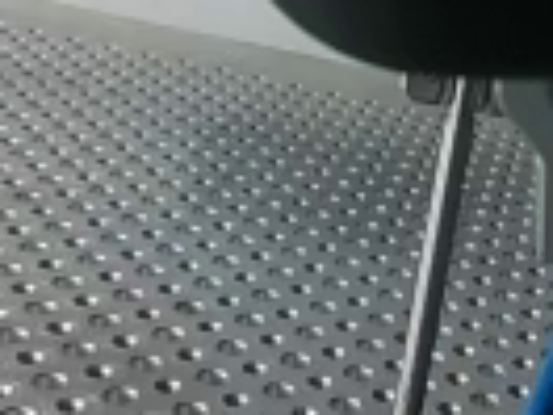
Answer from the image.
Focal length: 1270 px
Not the pixel distance, the real one: how far is the spot at (341,278) from the thin post near (429,278)? Report lengths in centimeters. Use a full sentence. Between the spot at (341,278) and the thin post near (429,278), the distance is 12.9 cm.
what depth is the thin post near (429,278) at
Report lengths in centimeters. Use a full sentence. Relative to the camera, the thin post near (429,278) sits at a depth of 33.1 cm.
The spot at (27,312) and the spot at (429,278): distance? Report lengths in centimeters. Reply in plain English. Straight-line distance, the spot at (27,312) to the spot at (429,278): 14.3 cm.
